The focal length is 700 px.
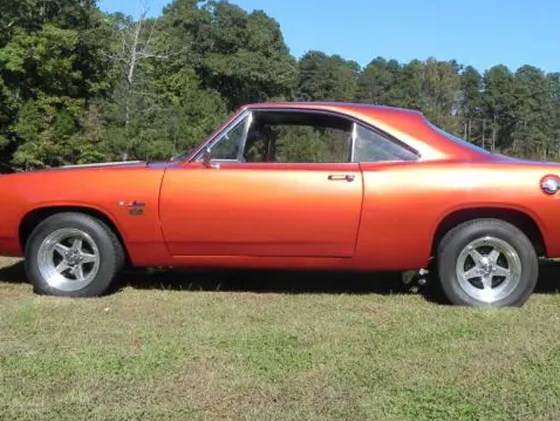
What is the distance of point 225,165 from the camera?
17.2 feet

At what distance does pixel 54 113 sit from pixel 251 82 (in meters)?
31.2

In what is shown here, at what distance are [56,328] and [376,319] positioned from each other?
206 cm

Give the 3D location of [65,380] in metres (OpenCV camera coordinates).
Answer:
(-1.07, 0.85, 3.55)

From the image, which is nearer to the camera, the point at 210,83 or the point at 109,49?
the point at 109,49

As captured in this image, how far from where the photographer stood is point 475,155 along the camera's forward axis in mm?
5183

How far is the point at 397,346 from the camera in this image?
4084 mm

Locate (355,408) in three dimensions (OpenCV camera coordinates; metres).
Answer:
(0.34, 0.90, 3.21)

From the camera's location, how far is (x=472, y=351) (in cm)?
398

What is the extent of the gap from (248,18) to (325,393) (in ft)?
221

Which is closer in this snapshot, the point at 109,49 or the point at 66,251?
the point at 66,251

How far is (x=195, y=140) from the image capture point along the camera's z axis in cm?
3664

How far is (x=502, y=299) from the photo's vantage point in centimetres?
502

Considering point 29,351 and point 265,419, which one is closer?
point 265,419

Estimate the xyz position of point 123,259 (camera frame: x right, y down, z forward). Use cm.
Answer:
(-120, 38, 541)

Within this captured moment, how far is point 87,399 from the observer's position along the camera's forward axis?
10.9 ft

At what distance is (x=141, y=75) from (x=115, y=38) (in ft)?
9.52

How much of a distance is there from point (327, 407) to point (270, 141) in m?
2.73

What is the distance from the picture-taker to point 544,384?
3.47 m

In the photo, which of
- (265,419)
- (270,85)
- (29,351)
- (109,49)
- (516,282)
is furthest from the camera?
(270,85)

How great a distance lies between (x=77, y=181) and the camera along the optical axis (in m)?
5.38

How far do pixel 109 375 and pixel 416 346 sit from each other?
1.72m

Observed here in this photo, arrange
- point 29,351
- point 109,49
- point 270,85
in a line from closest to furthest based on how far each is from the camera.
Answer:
point 29,351 → point 109,49 → point 270,85
